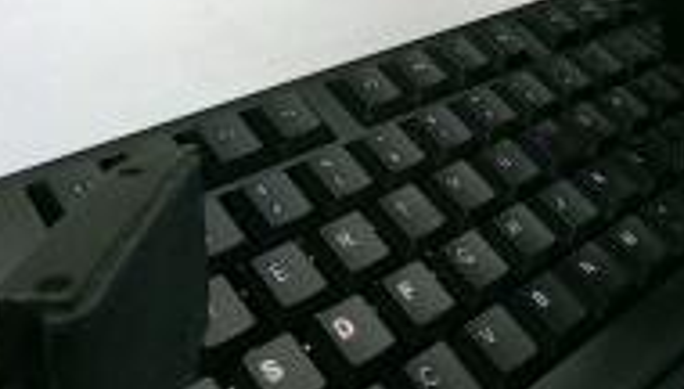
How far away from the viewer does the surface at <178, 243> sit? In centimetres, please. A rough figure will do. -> 10 cm
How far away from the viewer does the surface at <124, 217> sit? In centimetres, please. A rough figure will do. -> 9 cm
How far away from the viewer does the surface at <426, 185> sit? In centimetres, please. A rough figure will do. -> 20 cm
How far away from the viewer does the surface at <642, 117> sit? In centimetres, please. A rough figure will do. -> 24 cm
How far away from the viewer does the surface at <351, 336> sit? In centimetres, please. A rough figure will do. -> 17 cm
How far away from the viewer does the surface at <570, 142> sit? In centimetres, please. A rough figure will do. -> 22 cm
